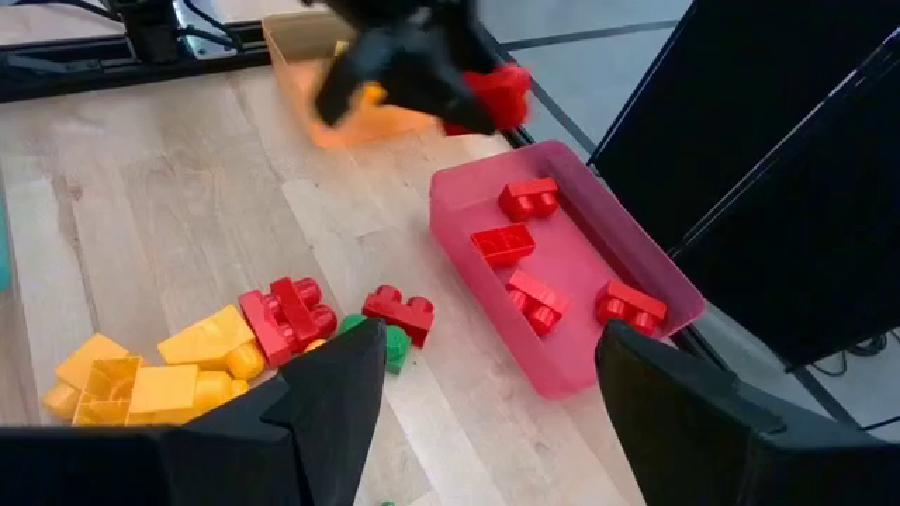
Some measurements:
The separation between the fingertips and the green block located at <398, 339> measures 11.4 in.
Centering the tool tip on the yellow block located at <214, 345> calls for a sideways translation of 8.0 in to the left.
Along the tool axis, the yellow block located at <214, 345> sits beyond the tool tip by 8.6 in.
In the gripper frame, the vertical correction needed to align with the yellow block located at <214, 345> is 5.5 in down.
